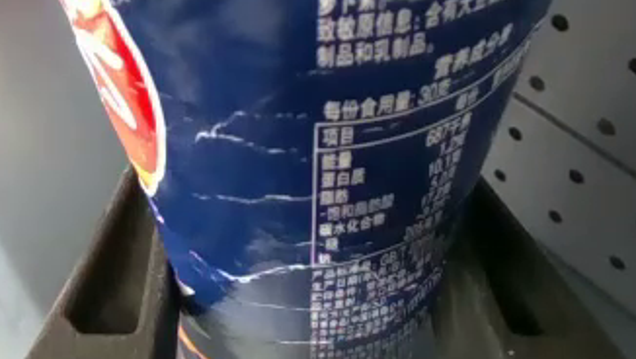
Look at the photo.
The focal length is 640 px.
Input: How far away does the point at (482, 233) sit from the point where this was shot?
Output: 10.2 cm.
Input: Please report the distance between the lens and the point at (38, 47).
Output: 35.7 cm.
Input: Compute the depth of the point at (311, 205) in camera coordinates.
Output: 7.0 cm.
Input: How far from the camera would you say the point at (80, 131) is?
Output: 31.7 cm.
Input: the point at (223, 75) further than 10 cm from cam
Output: No.
Input: Please determine how far apart the point at (311, 205) and the point at (43, 135) are.
Output: 28.4 cm.
Input: Compare the depth of the point at (309, 119) and the point at (43, 135); which is closer to the camera?
Output: The point at (309, 119).
Input: What's the straight distance from the point at (309, 119) over to the point at (80, 131)?
Output: 28.4 cm.
